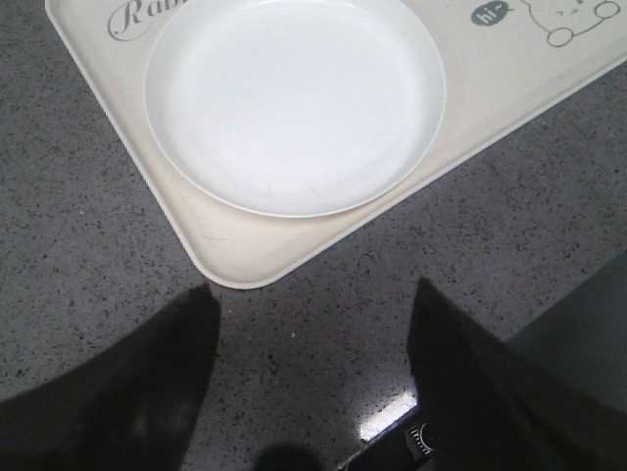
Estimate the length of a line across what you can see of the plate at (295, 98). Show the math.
Physical size ≈ 18.2 cm
Opposite edges: (146, 108), (444, 108)
Size in pixels = 444 − 146 = 298 px
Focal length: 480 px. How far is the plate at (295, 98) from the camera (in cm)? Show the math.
Depth = focal length × physical size / size in pixels = 480 × 18.2 / 298 = 29.3 cm
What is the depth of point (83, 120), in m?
0.308
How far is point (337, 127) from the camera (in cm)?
30.6
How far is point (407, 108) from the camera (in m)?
0.310
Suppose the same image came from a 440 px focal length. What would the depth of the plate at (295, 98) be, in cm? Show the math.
Depth = focal length × physical size / size in pixels = 440 × 18.2 / 298 = 26.9 cm
